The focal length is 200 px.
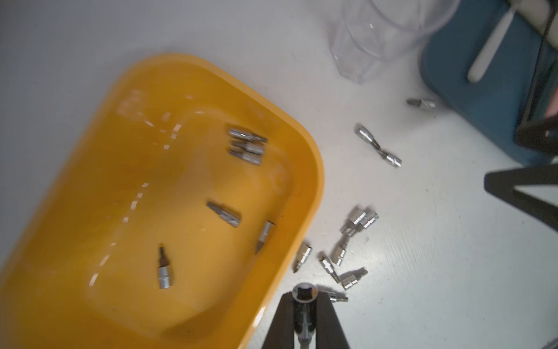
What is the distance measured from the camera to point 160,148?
0.640ft

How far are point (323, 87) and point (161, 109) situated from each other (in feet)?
0.56

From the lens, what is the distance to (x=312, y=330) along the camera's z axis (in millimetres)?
85

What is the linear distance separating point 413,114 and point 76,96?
36.9 centimetres

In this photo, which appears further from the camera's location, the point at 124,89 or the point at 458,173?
the point at 458,173

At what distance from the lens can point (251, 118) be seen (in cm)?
19.7

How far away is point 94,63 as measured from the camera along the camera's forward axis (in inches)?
7.75

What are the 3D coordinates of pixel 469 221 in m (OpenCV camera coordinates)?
(0.233, 0.048, 0.250)

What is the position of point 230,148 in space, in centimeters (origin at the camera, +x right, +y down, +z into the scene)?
(-6.1, -3.2, 20.9)

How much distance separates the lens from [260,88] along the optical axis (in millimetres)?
217

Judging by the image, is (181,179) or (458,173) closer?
(181,179)

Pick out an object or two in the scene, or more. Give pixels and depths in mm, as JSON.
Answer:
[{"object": "yellow storage box", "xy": [314, 169], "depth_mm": 166}]

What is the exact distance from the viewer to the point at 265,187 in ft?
0.70

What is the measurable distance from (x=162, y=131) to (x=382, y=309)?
305 mm

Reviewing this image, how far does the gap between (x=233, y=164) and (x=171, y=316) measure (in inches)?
6.25

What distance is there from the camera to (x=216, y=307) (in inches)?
8.09

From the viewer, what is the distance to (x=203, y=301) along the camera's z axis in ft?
0.67
